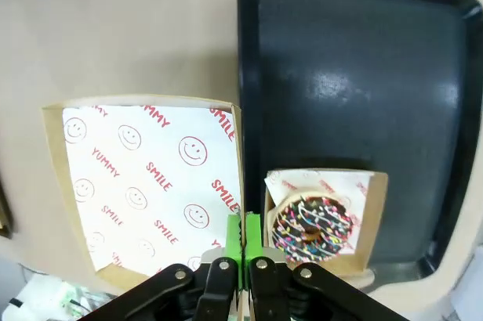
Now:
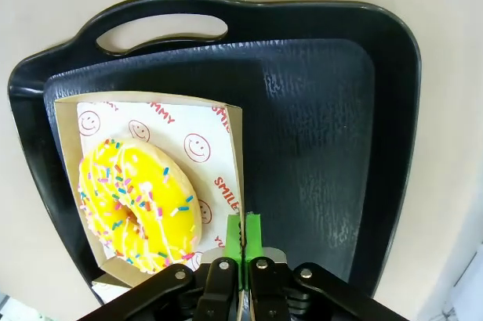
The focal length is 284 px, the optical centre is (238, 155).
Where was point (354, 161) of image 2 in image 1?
[456, 72]
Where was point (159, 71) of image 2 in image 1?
[365, 3]
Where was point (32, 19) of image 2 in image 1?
out of view
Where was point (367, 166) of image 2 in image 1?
[462, 76]
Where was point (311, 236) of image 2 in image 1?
[435, 123]
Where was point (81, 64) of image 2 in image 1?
out of view
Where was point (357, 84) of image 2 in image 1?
[456, 31]
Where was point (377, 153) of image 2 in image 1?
[467, 68]
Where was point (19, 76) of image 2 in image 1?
out of view
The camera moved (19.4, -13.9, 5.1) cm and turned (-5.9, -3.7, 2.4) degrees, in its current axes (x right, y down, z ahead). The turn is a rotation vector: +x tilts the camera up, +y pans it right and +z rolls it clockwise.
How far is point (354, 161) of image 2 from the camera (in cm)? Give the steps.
Same point in image 1: (456, 72)
Lens distortion: too large to triangulate
Depth ~ 17.6 cm
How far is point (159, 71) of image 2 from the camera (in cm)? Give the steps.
Same point in image 1: (365, 3)
Lens distortion: too large to triangulate
Depth ~ 17.2 cm
